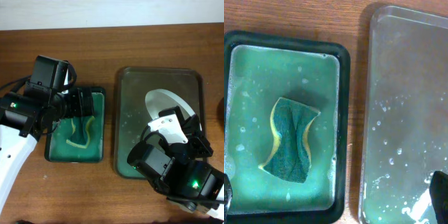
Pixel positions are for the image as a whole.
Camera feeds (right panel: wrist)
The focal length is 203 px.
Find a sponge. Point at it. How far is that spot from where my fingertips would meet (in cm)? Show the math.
Where the fingertips would meet: pixel (331, 184), depth ≈ 9.5 cm
Sponge: pixel (290, 140), depth ≈ 30.5 cm
Forward = object depth - fingertip depth = 30.5 - 9.5 = 21.0 cm
Right of the fingertips ≈ -6.3 cm
Down from the fingertips ≈ 0.8 cm
Distance = √(forward² + right² + down²) = √(21.0² + (-6.3)² + 0.8²) = 21.9 cm
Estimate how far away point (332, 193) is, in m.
0.33
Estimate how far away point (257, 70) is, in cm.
31.8
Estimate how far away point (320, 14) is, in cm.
35.6
